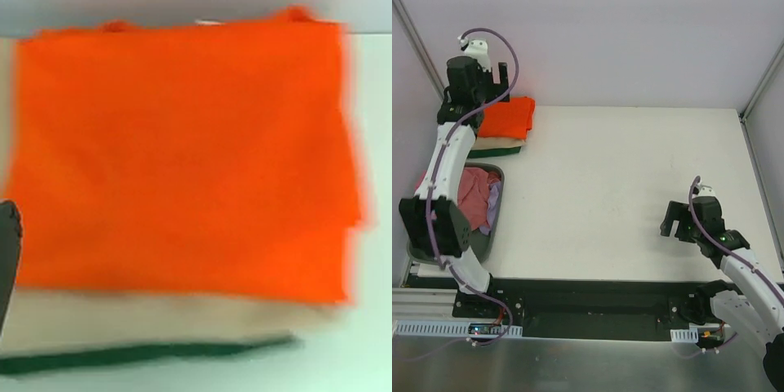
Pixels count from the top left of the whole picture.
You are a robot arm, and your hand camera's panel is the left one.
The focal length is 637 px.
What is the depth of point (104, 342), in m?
0.393
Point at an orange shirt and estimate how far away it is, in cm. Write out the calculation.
Location: (178, 158)
Edges: (14, 139), (352, 158)
Size in pixels = √((352 − 14)² + (158 − 139)²) = 339 px
Real size ≈ 22.7 cm
Distance from the camera = focal length × real size ÷ size in pixels = 637 × 22.7 ÷ 339 = 42.7 cm
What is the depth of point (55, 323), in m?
0.400
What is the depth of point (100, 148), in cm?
42.4
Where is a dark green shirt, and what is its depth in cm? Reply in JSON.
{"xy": [132, 356], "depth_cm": 41.2}
